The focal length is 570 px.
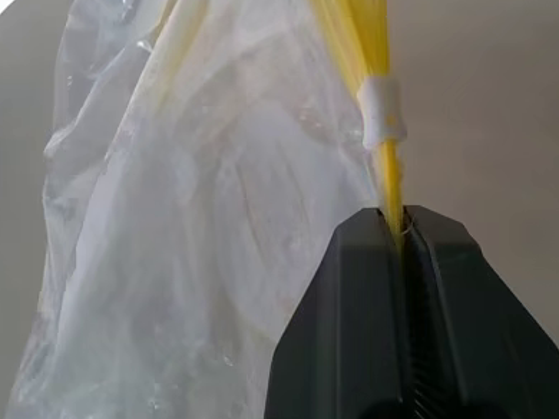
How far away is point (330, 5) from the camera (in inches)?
4.28

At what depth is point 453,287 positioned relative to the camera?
6.8 cm

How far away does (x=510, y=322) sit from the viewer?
0.212 ft

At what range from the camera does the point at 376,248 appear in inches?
2.98

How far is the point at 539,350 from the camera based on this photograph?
62 millimetres

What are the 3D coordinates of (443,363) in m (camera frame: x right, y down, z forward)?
(0.018, 0.017, 0.062)

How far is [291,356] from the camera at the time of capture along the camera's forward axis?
2.62 inches

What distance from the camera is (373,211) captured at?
0.288 feet

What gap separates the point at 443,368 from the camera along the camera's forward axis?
2.45 inches

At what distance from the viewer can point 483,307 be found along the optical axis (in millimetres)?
66
